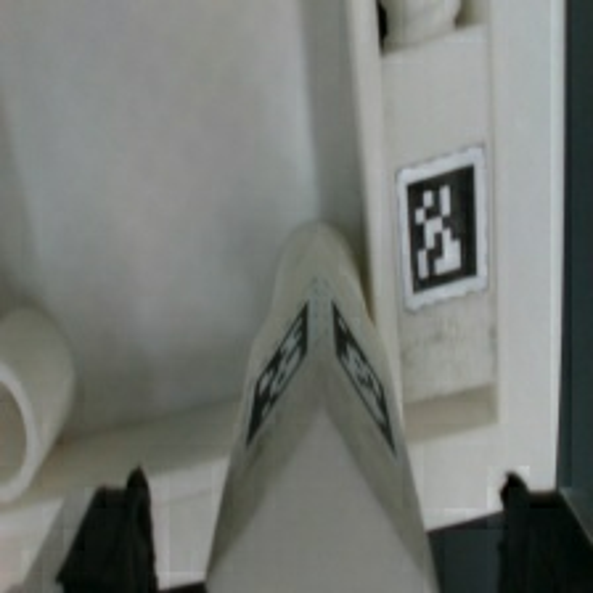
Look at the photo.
- What's the straight distance from the leg seen at (324,398) over to the point at (86,342)?
Options: 22.3 centimetres | 12.8 centimetres
- 12.8 centimetres
- how far away is the leg seen at (324,398) from the camera in this shot
Options: 14.2 centimetres | 7.1 centimetres | 3.6 centimetres
- 7.1 centimetres
- I'd like the distance from the camera to the point at (366,528).
Options: 7.0 centimetres | 3.4 centimetres
- 7.0 centimetres
